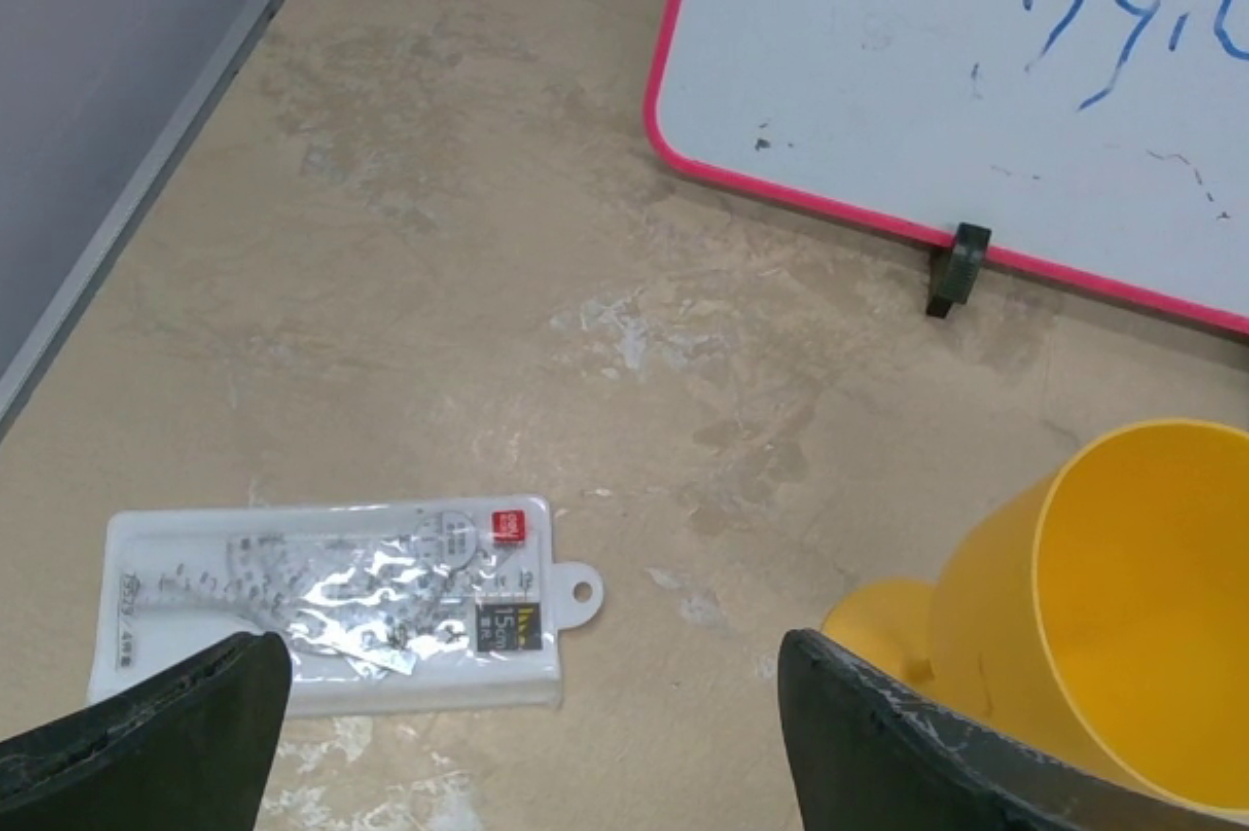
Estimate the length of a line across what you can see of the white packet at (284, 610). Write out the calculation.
Physical size ≈ 19.3 cm
Edges: (100, 618), (604, 598)
Apparent size = √((604 − 100)² + (618 − 598)²) = 504 px
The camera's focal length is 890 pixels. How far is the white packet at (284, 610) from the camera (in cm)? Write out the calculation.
Distance from the camera = focal length × physical size ÷ apparent size = 890 × 19.3 ÷ 504 = 34.1 cm
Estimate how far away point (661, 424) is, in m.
0.371
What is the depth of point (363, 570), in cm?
34.4
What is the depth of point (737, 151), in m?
0.373
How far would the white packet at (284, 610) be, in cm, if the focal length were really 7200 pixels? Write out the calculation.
Distance from the camera = focal length × physical size ÷ apparent size = 7200 × 19.3 ÷ 504 = 275.7 cm
